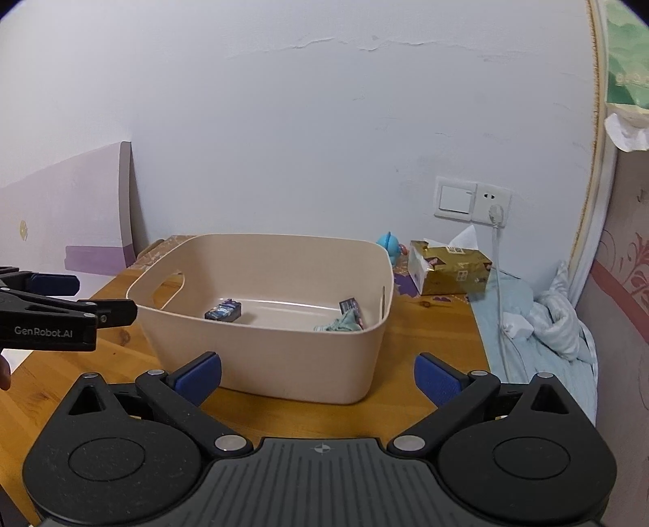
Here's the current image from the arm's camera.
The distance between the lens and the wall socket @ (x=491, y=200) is 0.566 metres.
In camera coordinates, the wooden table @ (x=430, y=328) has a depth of 0.432 metres.
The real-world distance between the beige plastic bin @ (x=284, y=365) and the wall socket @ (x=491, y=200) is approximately 0.561 metres.
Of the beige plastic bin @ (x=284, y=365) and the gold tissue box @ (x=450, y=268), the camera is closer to the beige plastic bin.
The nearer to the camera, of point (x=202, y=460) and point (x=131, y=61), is point (x=202, y=460).
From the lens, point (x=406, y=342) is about 0.410 metres away.
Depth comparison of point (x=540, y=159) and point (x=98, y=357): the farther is point (x=540, y=159).
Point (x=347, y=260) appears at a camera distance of 0.425 metres.
